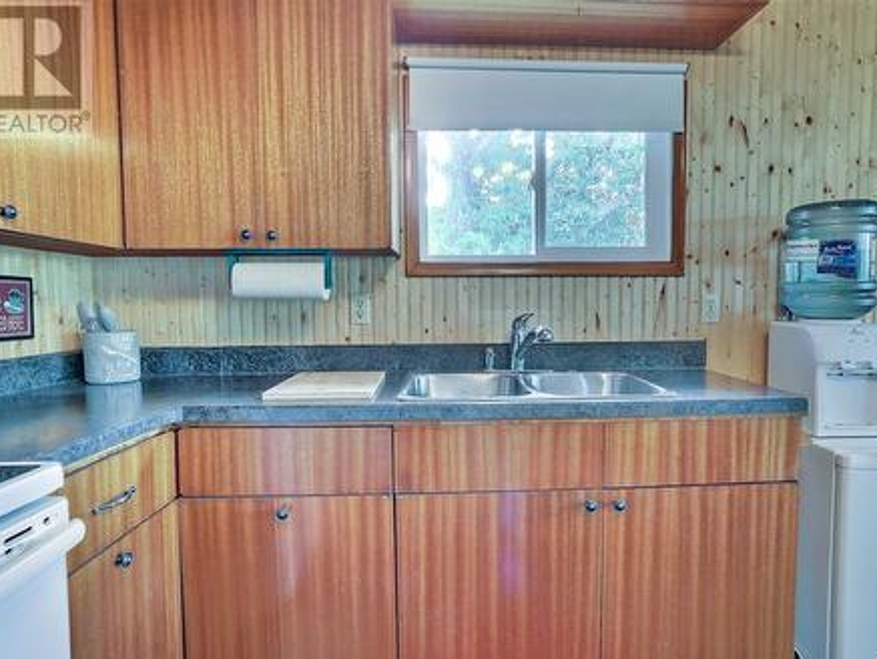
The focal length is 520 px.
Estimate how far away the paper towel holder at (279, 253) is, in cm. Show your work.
Opposite edges: (227, 251), (332, 273)
Actual size ≈ 39.3 cm
Size in pixels = √((332 − 227)² + (273 − 251)²) = 107 px
Distance = focal length × actual size / size in pixels = 520 × 39.3 / 107 = 191.0 cm
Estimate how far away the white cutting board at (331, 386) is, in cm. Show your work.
Opposite edges: (265, 390), (379, 390)
Actual size ≈ 34.3 cm
Size in pixels = 379 − 265 = 114 px
Distance = focal length × actual size / size in pixels = 520 × 34.3 / 114 = 156.5 cm
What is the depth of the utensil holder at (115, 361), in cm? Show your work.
Opposite edges: (82, 357), (141, 357)
Actual size ≈ 19.7 cm
Size in pixels = 141 − 82 = 59 px
Distance = focal length × actual size / size in pixels = 520 × 19.7 / 59 = 173.6 cm
